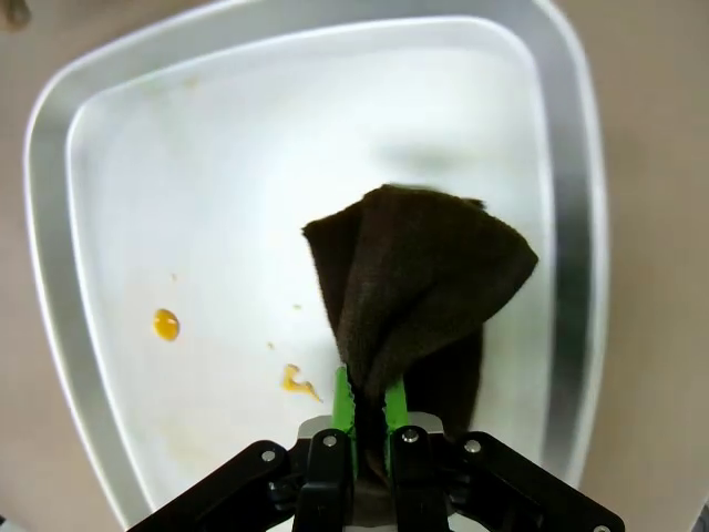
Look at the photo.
[request] Please give distance of the cloth at (420, 277) from the point at (350, 16).
[reply] 12.1 cm
[request] Which is further off, the cloth at (420, 277) or the tray at (43, 201)?
[reply] the tray
[request] Camera-to-point at (609, 125) range?
[reply] 15.1 cm
[request] which one closer to camera, the point at (68, 243) or the point at (437, 294)?
[reply] the point at (437, 294)
[request] Which of the point at (654, 378) and the point at (110, 488) is the camera farther from?
[reply] the point at (110, 488)
[request] What distance is the point at (350, 16) from the camera at?
[reply] 15.6 cm
